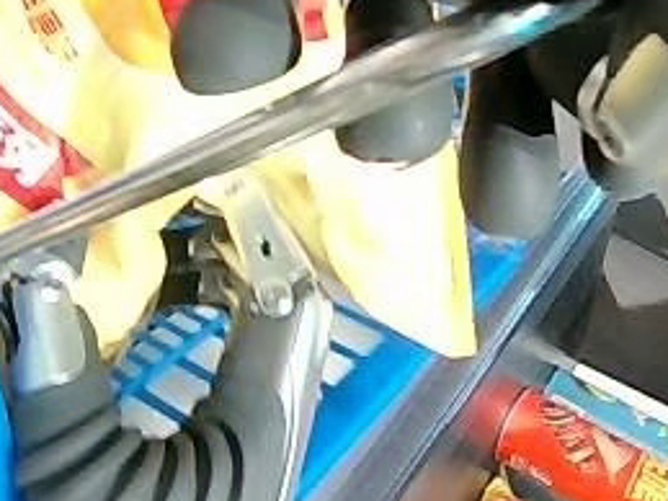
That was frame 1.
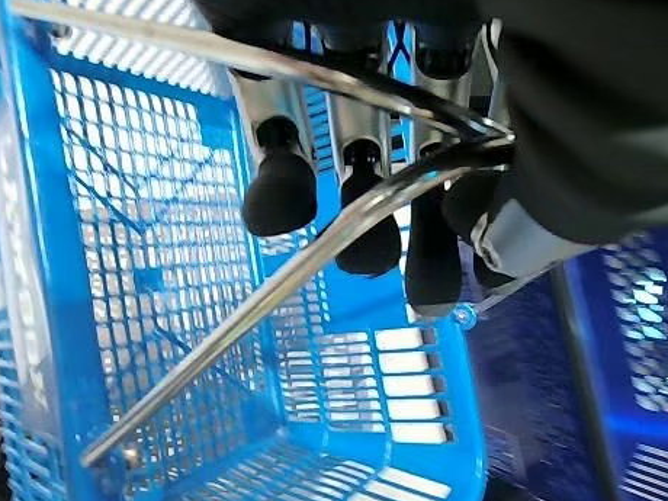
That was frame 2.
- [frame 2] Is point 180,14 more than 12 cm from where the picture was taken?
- yes
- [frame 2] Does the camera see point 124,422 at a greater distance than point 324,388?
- no
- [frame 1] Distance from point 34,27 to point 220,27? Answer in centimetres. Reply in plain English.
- Just about 11.8 cm.
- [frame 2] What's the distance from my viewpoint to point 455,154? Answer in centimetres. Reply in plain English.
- Looks like 10.2 cm.
